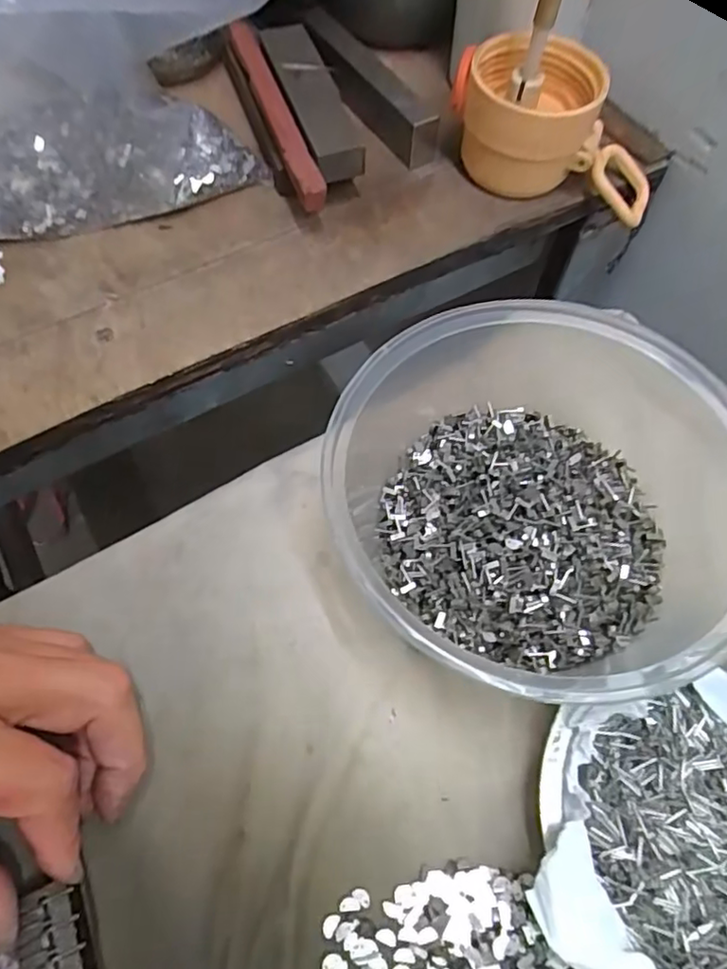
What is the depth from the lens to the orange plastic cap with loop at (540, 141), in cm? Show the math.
Edge pixels: (523, 31), (523, 200)
Actual span across the view ≈ 8.2 cm
Span in the image = 200 - 31 = 169 px
Focal length ≈ 620 px
Depth = focal length · actual span / span in the image = 620 · 8.2 / 169 = 30.1 cm
